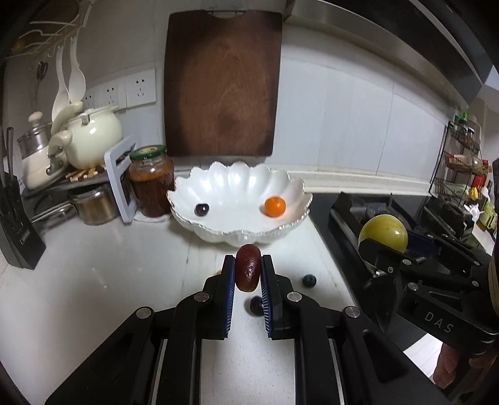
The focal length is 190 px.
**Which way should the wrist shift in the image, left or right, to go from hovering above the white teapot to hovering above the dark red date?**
Right.

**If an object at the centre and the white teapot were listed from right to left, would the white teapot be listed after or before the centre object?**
After.

